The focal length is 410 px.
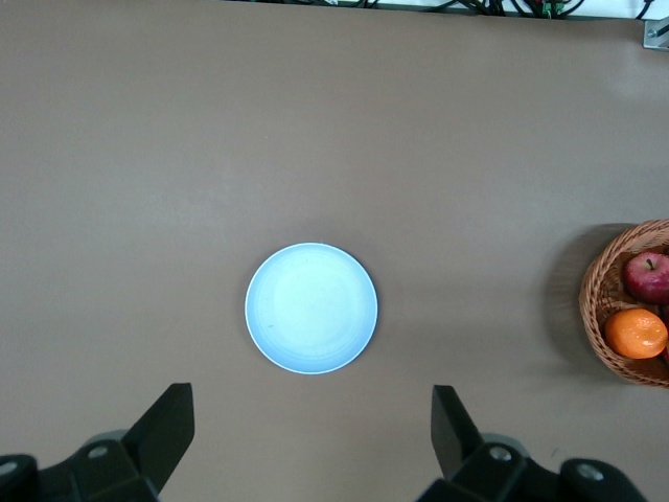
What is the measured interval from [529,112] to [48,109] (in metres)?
0.748

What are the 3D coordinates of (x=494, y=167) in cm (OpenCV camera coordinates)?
(24.6, -13.7, 63.2)

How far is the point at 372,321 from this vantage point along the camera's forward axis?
2.032 ft

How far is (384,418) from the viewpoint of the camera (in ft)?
2.118

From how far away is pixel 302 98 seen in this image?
24.62 inches

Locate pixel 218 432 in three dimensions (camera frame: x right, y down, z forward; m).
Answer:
(-0.190, 0.283, 0.645)

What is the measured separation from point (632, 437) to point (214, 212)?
0.760m

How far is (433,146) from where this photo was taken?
24.79 inches

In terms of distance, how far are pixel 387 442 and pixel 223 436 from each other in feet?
0.864

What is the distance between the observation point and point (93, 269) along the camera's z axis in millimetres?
633

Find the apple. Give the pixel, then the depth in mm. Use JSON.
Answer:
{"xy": [648, 274], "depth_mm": 572}

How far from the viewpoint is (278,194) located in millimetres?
631

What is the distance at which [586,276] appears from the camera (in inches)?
23.52

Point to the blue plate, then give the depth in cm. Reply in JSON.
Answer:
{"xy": [312, 307], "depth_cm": 63.2}

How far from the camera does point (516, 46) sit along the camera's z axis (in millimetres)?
626

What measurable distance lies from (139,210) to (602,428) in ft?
2.677
